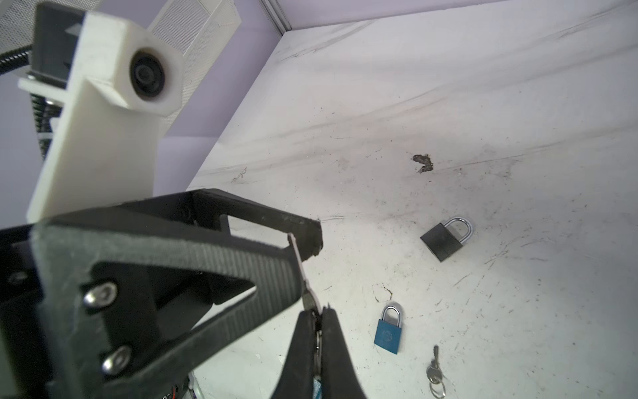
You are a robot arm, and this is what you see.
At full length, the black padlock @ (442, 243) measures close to 5.2 centimetres.
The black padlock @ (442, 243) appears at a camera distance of 24.8 centimetres.
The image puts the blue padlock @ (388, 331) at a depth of 24.1 centimetres.
